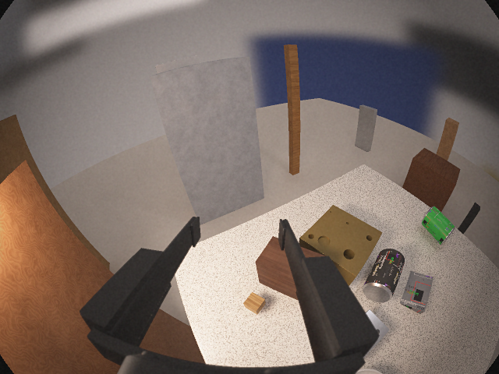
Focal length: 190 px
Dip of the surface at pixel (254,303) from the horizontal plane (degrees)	1
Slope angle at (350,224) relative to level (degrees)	1
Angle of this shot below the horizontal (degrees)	37
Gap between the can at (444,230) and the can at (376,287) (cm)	19.6
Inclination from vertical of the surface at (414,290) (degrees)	75
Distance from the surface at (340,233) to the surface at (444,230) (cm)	35.7
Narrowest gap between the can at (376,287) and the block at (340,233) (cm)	1.9
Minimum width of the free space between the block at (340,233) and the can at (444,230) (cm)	20.8
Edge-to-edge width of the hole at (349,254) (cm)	2.7
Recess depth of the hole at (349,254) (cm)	2.7
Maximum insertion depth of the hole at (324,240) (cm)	0.8
